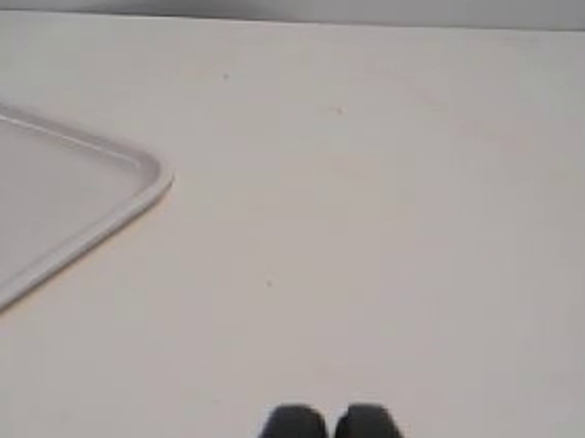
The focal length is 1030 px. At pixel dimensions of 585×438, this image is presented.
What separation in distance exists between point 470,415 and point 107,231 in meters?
0.19

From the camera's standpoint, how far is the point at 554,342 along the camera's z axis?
414 mm

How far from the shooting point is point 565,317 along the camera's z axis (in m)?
0.43

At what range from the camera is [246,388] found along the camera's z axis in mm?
387

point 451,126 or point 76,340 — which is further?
point 451,126

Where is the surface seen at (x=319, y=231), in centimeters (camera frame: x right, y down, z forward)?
(1.3, 0.6, 47.9)

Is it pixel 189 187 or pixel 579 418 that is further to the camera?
pixel 189 187

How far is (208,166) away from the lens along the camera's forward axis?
527 mm

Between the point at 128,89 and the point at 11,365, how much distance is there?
9.65 inches

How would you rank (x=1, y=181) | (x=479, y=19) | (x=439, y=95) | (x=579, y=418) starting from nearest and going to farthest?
(x=579, y=418) < (x=1, y=181) < (x=439, y=95) < (x=479, y=19)

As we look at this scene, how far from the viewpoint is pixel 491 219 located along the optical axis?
492 mm

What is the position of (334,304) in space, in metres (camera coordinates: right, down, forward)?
(0.018, 0.036, 0.432)

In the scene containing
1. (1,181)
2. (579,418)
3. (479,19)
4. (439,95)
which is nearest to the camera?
(579,418)

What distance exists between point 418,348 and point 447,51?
0.999 ft

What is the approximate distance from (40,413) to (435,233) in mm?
201

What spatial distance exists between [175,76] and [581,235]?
262 mm

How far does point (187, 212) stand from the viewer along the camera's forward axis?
1.607 feet

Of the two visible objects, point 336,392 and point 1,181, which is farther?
point 1,181

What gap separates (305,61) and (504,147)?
0.488ft

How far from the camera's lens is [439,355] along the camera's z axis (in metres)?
0.41

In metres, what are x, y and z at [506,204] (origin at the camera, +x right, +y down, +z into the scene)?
(0.105, -0.007, 0.504)

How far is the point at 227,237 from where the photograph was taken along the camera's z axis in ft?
1.55

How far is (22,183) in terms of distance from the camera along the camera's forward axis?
507 mm
